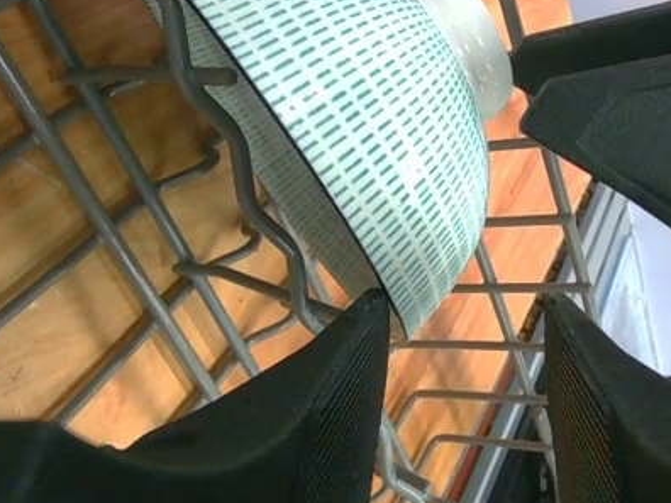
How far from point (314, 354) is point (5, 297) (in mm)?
103

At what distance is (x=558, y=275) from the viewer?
1.573ft

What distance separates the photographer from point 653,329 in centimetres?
72.0

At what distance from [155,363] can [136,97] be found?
73 millimetres

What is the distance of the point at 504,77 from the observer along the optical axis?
0.17 meters

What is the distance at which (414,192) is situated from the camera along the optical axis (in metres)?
0.14

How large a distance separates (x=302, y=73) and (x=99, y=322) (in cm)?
10.4

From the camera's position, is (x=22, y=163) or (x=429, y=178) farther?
(x=22, y=163)

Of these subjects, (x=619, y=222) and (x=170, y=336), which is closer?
(x=170, y=336)

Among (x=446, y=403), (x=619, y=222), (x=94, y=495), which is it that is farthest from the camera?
(x=619, y=222)

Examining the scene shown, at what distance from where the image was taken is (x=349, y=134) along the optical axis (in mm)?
129

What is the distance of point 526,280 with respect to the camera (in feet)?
1.46

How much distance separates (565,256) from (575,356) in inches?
16.35

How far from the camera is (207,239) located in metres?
0.23

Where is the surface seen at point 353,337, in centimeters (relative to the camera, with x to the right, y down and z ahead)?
(0.3, 1.3, 11.3)

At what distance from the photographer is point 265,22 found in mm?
128

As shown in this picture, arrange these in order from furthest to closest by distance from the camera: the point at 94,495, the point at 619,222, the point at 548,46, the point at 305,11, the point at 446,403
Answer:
the point at 619,222 → the point at 446,403 → the point at 548,46 → the point at 305,11 → the point at 94,495

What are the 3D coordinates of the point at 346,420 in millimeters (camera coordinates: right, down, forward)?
(2, 22, 96)

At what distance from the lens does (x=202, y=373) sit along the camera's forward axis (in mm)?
224

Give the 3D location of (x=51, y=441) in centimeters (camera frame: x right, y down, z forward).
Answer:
(-1.3, 0.9, 3.7)

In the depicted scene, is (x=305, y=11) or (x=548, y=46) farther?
(x=548, y=46)

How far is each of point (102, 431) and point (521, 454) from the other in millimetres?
269

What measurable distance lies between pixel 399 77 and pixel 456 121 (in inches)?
0.72
